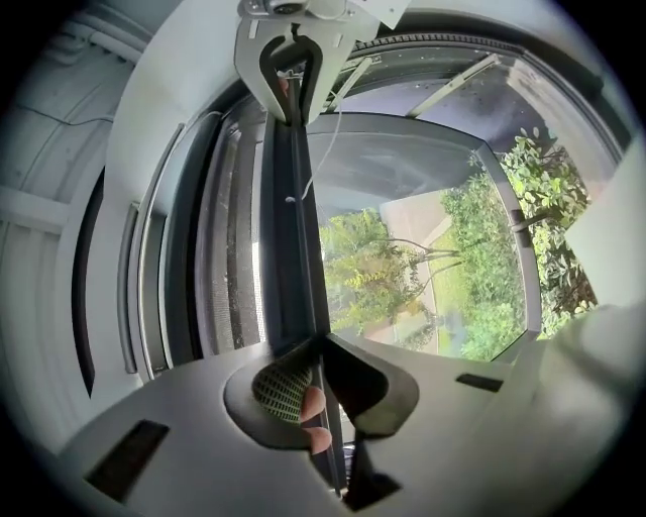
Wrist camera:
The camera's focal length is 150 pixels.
farther object (the dark screen bar at (293, 232) | pixel (192, 271)): pixel (192, 271)
pixel (207, 198) z-depth (inches): 7
depth of pixel (226, 227) (inches): 8
sensor-to-pixel (286, 230) distance (inches): 5
pixel (214, 207) depth estimate (inches): 8
closer to viewer pixel (205, 268) vs pixel (242, 234): pixel (205, 268)
dist the dark screen bar at (293, 232) to pixel (192, 271) (inches): 6
pixel (205, 268) → pixel (226, 227) length (inches): 3
